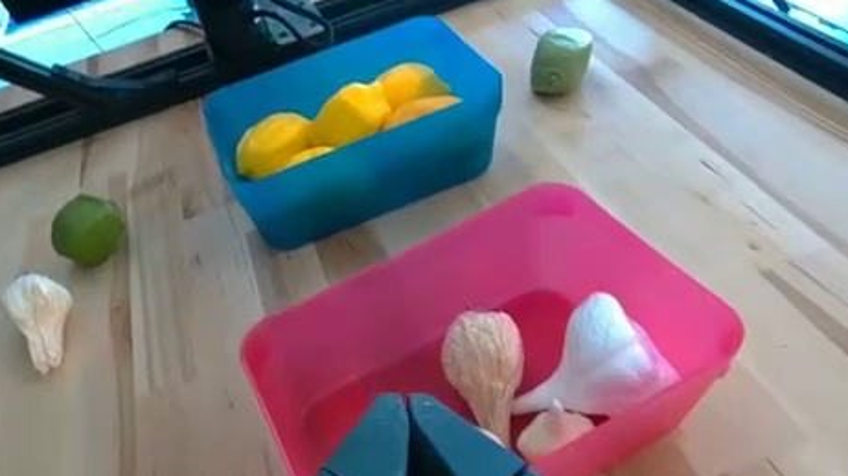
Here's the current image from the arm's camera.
To photograph it on a seamless paper sweep, which of the green lime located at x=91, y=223 or the blue basket located at x=315, y=199 would need the longer sheet?
1: the green lime 2: the blue basket
2
Dragging the green lime to the right in the image: toward the centre or away from the centre?
1: away from the centre 2: toward the centre
2
Is the dull green fruit located at x=560, y=65's pixel x-coordinate greater than half the image width?
1: yes 2: no
1
If the camera image is displayed rotated a half-turn, which side, right or left, would the green lime be on relative to the dull green fruit located at x=560, y=65?
1: right 2: left
1
Cropping away the lower part of the picture bit by bit, which of the green lime or the white garlic bulb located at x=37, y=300 is the last to remain?
1: the white garlic bulb 2: the green lime
2
